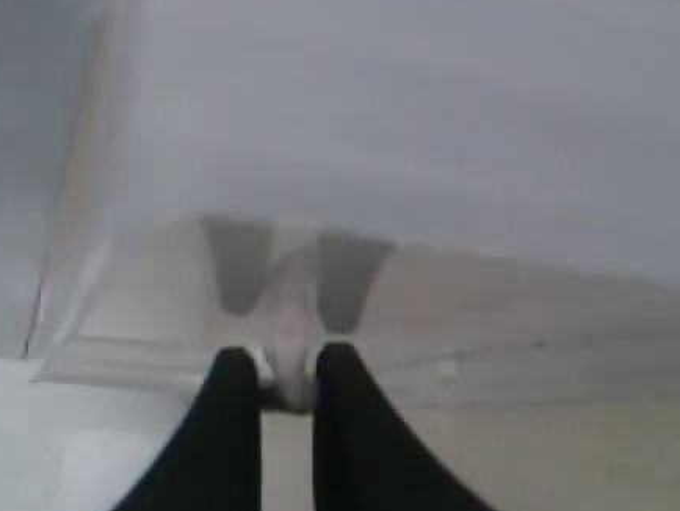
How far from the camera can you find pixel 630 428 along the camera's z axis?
31.7 centimetres

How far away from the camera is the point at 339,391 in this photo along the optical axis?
4.14 inches

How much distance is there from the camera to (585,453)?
1.103 feet

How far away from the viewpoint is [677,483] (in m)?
0.293

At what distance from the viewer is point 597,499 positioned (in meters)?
0.326

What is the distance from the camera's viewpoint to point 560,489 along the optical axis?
0.346m

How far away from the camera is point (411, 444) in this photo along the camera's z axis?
3.52 inches

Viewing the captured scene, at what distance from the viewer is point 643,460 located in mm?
309

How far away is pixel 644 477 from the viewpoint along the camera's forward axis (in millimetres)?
307
